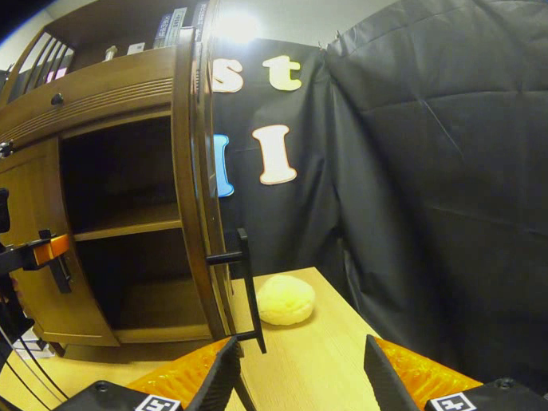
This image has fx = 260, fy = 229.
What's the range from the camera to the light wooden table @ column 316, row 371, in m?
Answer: 0.457
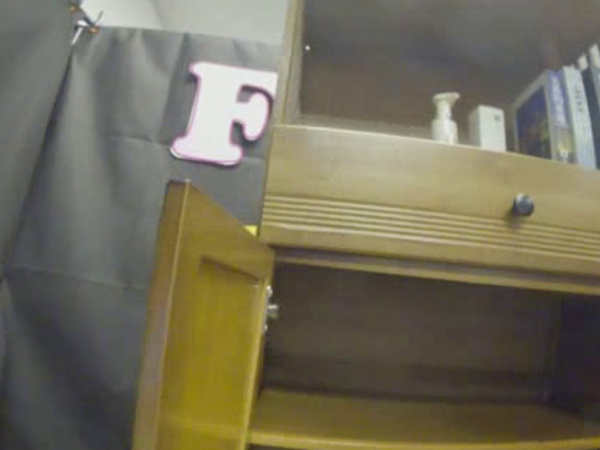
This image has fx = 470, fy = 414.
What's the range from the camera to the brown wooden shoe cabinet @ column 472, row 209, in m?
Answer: 0.412
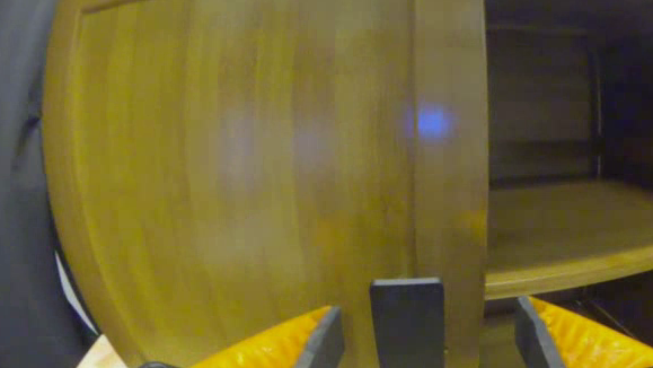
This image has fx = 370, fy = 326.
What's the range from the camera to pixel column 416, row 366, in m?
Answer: 0.148
